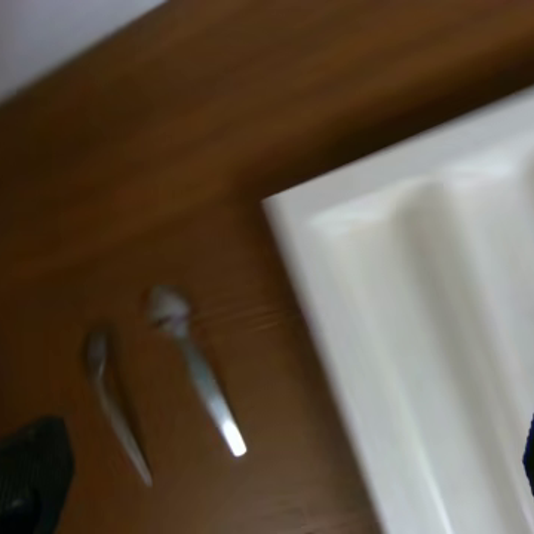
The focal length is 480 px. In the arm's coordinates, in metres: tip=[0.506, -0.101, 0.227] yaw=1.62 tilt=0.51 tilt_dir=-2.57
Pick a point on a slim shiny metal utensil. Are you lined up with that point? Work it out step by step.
Slim shiny metal utensil: pixel (168, 303)
Spot straight below the gripper: (396, 315)
Error right in the picture ≈ -0.169 m
Error up in the picture ≈ 0.002 m
Picture right, in the arm's axes = (cos(yaw), sin(yaw)) = (cos(1.62), sin(1.62)) = (-0.049, 0.999)
Picture up, in the arm's axes = (-sin(yaw), cos(yaw)) = (-0.999, -0.049)
Move = error right × picture right + error up × picture up = -0.169 × (-0.049, 0.999) + 0.002 × (-0.999, -0.049) = (0.006, -0.169) m
Goal = tip + move = (0.506, -0.101) + (0.006, -0.169) = (0.512, -0.270) m
Length of the move = √(0.006² + (-0.169)²) = 0.169 m
Lined up (within 0.02 m)? 0.169 ≥ 0.02, so no
